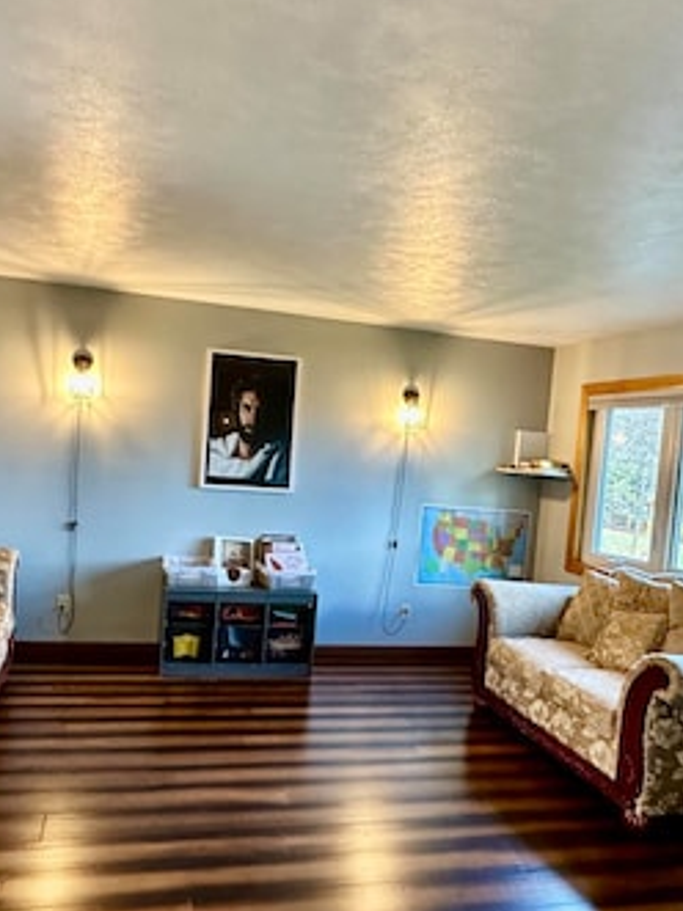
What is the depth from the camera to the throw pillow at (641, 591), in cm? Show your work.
Edge pixels: (614, 592), (670, 592)
Real span parallel to the image plane ≈ 30.2 cm
Span in the image = 670 - 614 = 56 px
Focal length ≈ 730 px
Depth = focal length * real span / span in the image = 730 * 30.2 / 56 = 393.7 cm
